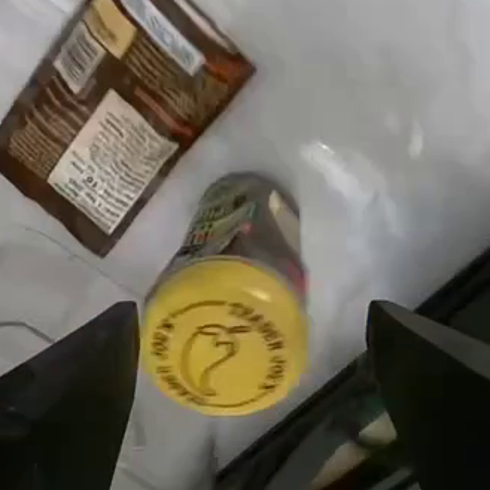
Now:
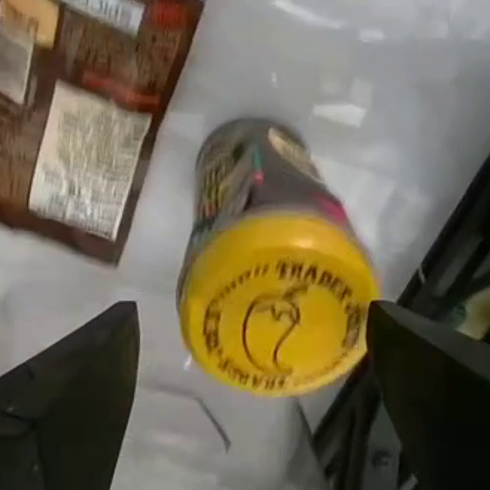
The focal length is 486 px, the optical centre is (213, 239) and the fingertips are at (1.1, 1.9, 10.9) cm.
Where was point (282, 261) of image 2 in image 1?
[237, 302]
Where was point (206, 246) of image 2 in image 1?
[183, 268]
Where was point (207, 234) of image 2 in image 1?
[188, 259]
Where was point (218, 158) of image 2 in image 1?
[221, 199]
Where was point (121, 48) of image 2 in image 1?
[175, 81]
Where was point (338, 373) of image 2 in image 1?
[252, 410]
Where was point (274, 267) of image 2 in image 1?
[229, 304]
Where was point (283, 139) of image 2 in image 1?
[280, 204]
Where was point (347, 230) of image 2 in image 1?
[301, 298]
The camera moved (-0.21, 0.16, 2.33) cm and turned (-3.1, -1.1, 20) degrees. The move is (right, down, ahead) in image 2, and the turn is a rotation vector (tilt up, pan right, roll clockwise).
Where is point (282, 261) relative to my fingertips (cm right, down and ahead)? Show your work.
Same point in image 1: (237, 302)
Lens distortion: small
With the camera's turn undone = (237, 302) rotated by (3.1, 1.1, -20) degrees = (262, 262)
Parallax in x = 262 − 282 = -20 px
Pixels from centre = 262 − 213 = 49 px
Depth = (focal length × move right − pixels from centre × move ahead) / parallax = (486 × (-0.21) − 49 × 2.33) / (-20) = (-102.06 − 114.17) / (-20) = -216.23 / (-20) = 10.8 cm
Right of the camera = (x − centre x) × depth / focal length = (282 − 213) × 10.8 / 486 = 1.5 cm
Down from the camera = (y − centre y) × depth / focal length = (261 − 239) × 10.8 / 486 = 0.5 cm
Offset = (right, down, depth) − fingertips = (1.5, 0.5, 10.8) − (1.1, 1.9, 10.9) = (0.4, -1.4, -0.1) cm
Would the fingertips close on that exact spot? maybe
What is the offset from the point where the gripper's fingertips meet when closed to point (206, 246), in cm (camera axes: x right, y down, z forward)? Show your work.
Same point in image 1: (183, 268)
Lens distortion: small
With the camera's turn undone = (183, 268) rotated by (3.1, 1.1, -20) degrees = (199, 249)
Parallax in x = 199 − 206 = -7 px, too small to triangulate
Estimated depth ≈ 11.3 cm
Right of the camera = (x − centre x) × depth / focal length = (206 − 213) × 11.3 / 486 = -0.2 cm
Down from the camera = (y − centre y) × depth / focal length = (246 − 239) × 11.3 / 486 = 0.2 cm
Offset = (right, down, depth) − fingertips = (-0.2, 0.2, 11.3) − (1.1, 1.9, 10.9) = (-1.3, -1.7, 0.4) cm
Would the fingertips close on that exact spot? maybe
